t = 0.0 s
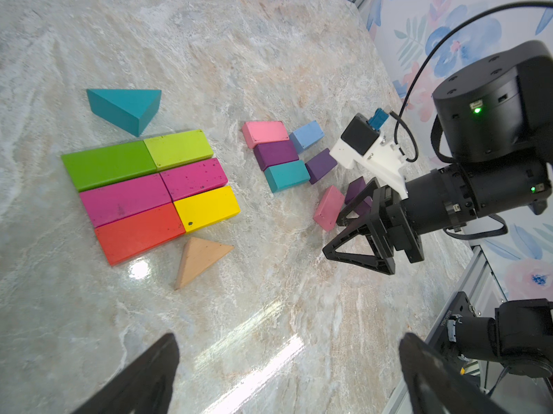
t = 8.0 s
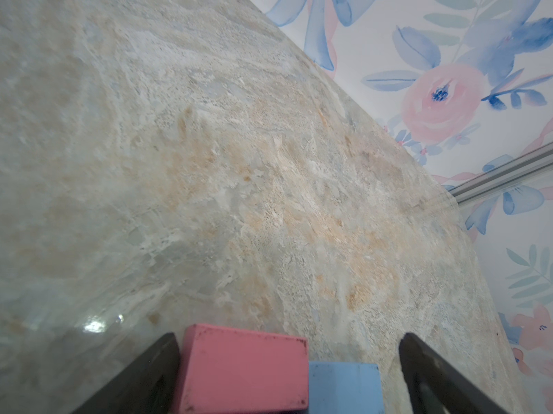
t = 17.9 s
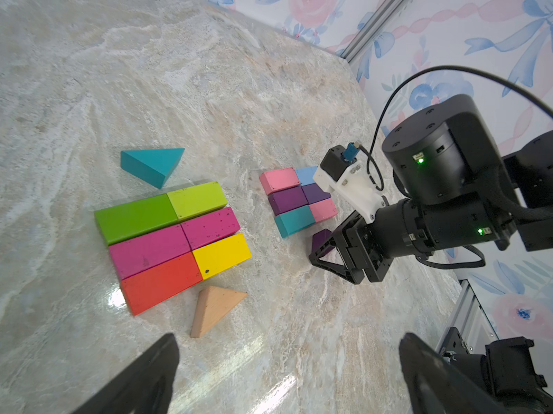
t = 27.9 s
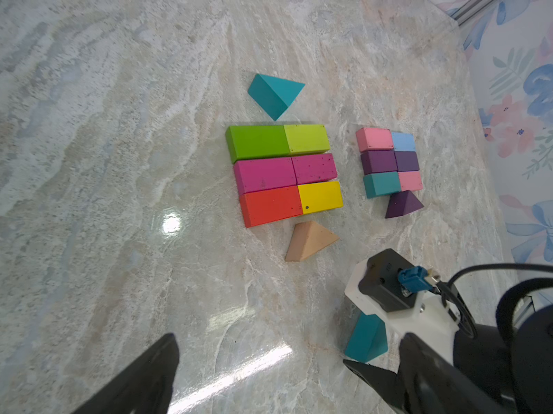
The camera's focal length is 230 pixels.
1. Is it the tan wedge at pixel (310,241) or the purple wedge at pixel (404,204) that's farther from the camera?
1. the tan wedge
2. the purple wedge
2. the purple wedge
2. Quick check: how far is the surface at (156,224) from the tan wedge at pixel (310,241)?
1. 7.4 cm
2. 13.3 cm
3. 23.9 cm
2. 13.3 cm
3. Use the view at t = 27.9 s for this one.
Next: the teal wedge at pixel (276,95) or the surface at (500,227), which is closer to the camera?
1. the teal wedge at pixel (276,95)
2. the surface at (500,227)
1. the teal wedge at pixel (276,95)
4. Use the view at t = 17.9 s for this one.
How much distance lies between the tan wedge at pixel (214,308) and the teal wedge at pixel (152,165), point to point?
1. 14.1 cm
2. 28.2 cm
1. 14.1 cm
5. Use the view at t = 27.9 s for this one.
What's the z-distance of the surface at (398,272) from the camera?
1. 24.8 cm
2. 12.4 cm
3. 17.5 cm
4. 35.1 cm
3. 17.5 cm
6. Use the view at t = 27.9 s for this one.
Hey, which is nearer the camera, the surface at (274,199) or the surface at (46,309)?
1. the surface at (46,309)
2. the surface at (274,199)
1. the surface at (46,309)
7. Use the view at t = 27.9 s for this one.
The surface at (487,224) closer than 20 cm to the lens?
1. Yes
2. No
2. No
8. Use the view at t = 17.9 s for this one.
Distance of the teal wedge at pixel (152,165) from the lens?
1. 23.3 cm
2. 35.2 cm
1. 23.3 cm
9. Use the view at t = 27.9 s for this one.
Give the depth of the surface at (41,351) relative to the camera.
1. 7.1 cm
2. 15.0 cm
2. 15.0 cm
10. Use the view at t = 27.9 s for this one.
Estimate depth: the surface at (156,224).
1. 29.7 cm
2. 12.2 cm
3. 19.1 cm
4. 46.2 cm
3. 19.1 cm
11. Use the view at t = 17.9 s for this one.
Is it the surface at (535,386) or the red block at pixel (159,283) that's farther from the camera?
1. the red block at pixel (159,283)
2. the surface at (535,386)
2. the surface at (535,386)
